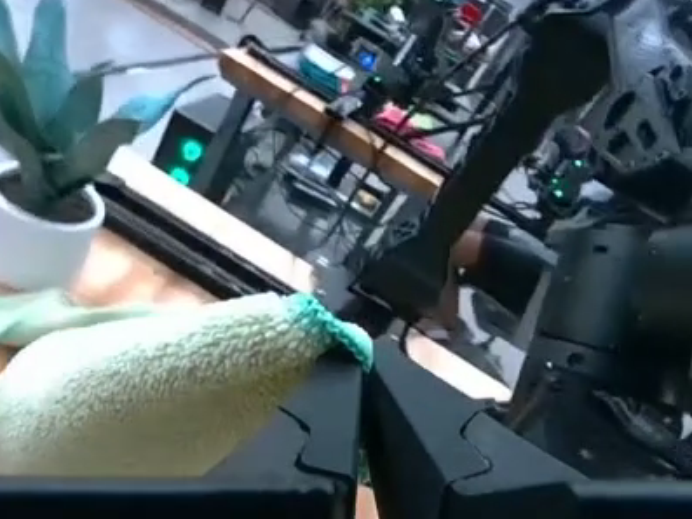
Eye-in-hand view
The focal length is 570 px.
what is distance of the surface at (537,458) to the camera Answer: 6 centimetres
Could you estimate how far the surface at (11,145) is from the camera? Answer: 43 centimetres
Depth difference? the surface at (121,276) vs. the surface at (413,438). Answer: 49 centimetres
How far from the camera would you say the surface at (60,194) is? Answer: 47 centimetres
